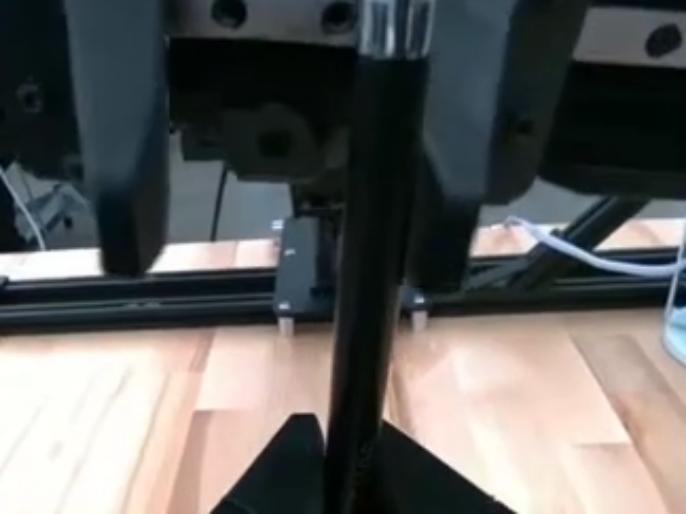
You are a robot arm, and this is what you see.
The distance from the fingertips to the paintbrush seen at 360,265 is 45 millimeters.
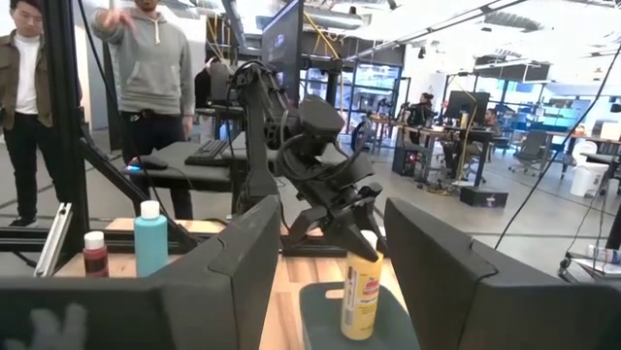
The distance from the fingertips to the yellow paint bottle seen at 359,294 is 367 millimeters.
